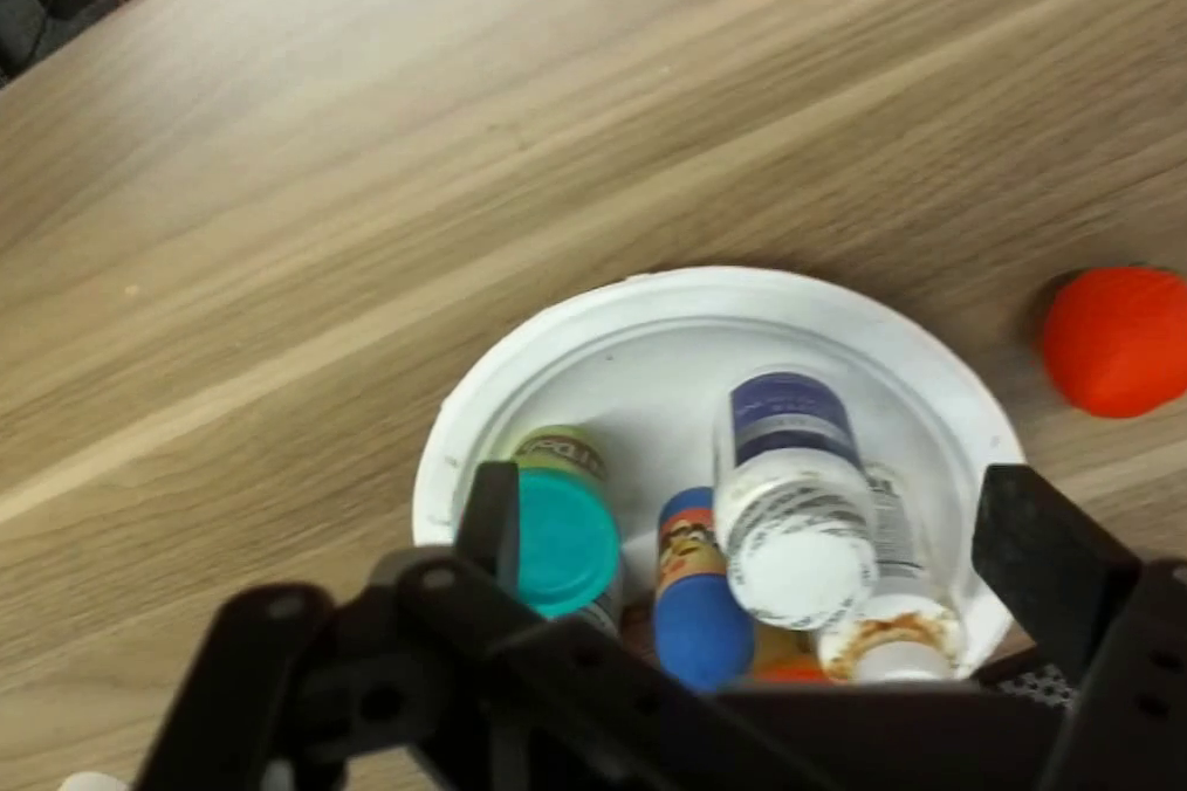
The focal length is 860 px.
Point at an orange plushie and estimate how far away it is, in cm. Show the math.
Position in the image: (1124, 342)
Edge pixels: (1088, 268), (1158, 407)
Apparent size = √((1158 − 1088)² + (407 − 268)²) = 156 px
Physical size ≈ 4.5 cm
Depth = focal length × physical size ÷ apparent size = 860 × 4.5 ÷ 156 = 24.8 cm
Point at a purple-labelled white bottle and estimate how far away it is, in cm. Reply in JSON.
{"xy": [789, 415], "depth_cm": 26.0}
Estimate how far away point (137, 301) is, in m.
0.311
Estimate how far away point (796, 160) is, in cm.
26.6
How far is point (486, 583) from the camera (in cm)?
11.4
